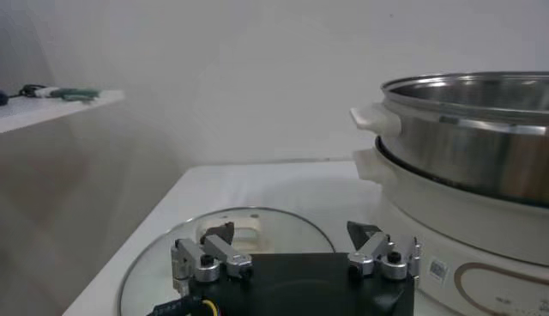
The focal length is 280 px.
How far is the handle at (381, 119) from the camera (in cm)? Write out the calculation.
True span ≈ 4.8 cm
Endpoints: (353, 119), (400, 119)
Span in pixels = 400 - 353 = 47 px
Depth = focal length · true span / span in pixels = 280 · 4.8 / 47 = 28.6 cm
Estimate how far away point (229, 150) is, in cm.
72.6
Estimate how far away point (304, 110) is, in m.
0.677
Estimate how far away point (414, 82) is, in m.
0.418
